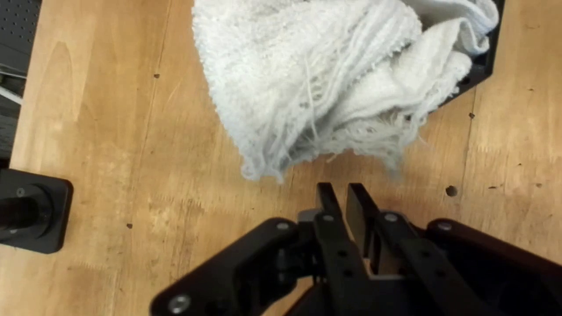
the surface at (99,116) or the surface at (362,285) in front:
The surface at (362,285).
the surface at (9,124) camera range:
55 in.
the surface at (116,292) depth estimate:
13 in.
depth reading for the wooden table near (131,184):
13 in.
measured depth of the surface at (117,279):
13 in.
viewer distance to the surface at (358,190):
6 in.
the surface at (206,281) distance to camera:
4 in.
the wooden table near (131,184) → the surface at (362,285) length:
12 in.
